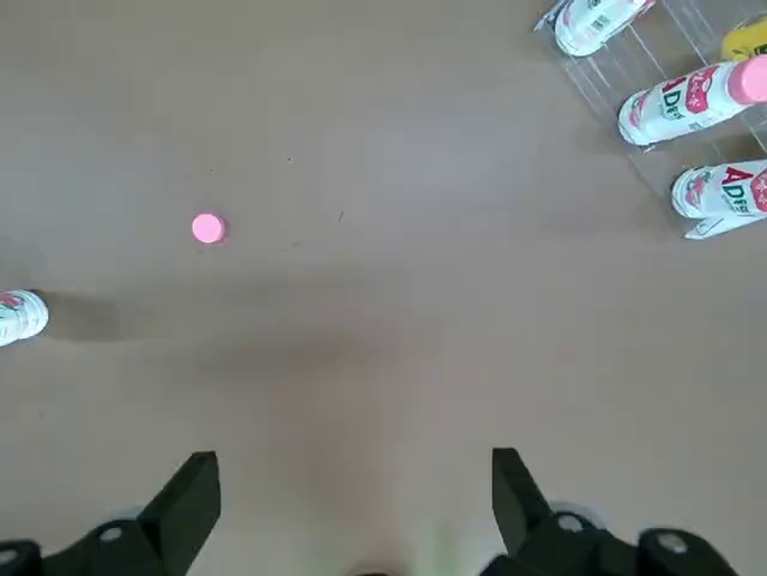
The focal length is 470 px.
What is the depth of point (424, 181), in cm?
61.0
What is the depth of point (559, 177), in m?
0.61
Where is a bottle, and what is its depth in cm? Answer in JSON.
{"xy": [18, 316], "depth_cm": 58.2}
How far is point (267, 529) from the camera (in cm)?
69.9
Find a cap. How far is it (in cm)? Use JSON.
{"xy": [206, 228], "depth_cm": 61.0}
